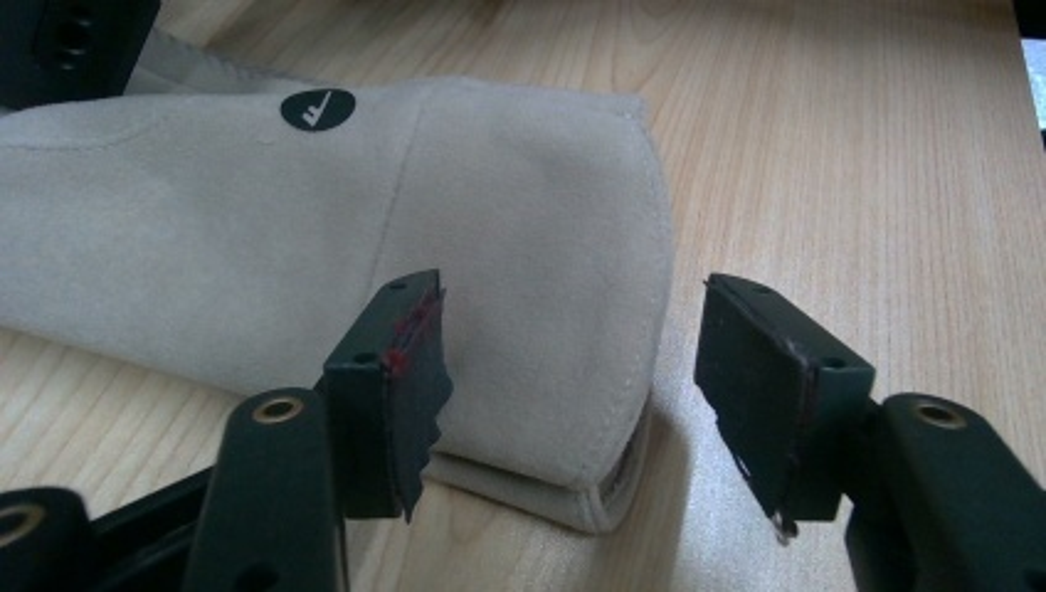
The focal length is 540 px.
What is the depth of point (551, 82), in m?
0.164
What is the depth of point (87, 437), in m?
0.106
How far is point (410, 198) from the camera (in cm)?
10.1
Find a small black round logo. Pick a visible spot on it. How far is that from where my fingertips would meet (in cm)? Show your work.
Where the fingertips would meet: pixel (571, 327), depth ~ 11.2 cm
Small black round logo: pixel (317, 109), depth ~ 10.1 cm
Forward = object depth - fingertip depth = 10.1 - 11.2 = -1.1 cm
Right of the fingertips ~ -4.9 cm
Down from the fingertips ~ -4.2 cm
Total distance = sqrt(forward**2 + right**2 + down**2) = sqrt((-1.1)**2 + (-4.9)**2 + (-4.2)**2) = 6.5 cm
